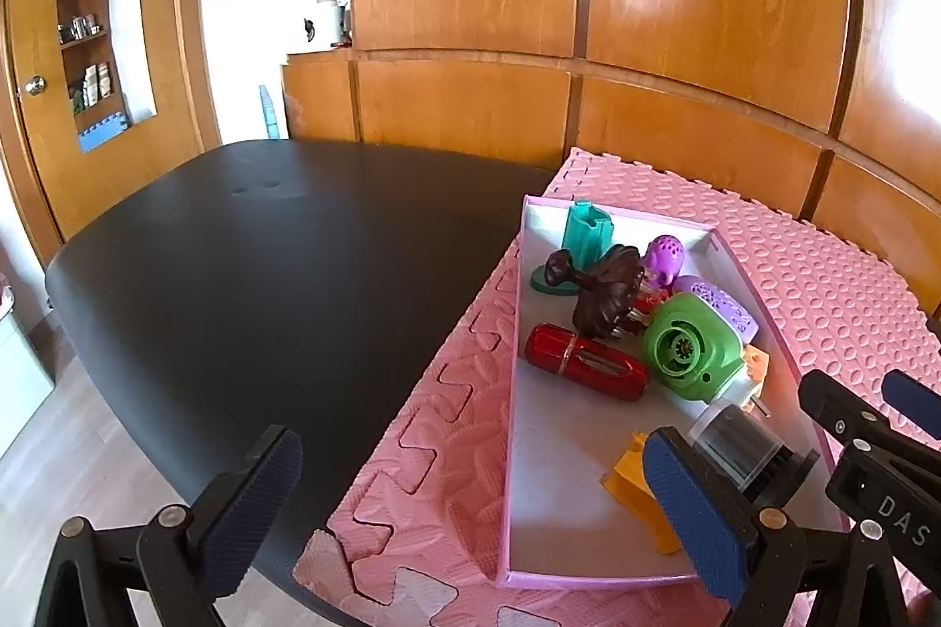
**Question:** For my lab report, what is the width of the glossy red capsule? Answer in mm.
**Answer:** 25 mm

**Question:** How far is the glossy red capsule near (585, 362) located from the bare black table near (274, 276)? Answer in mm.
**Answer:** 287 mm

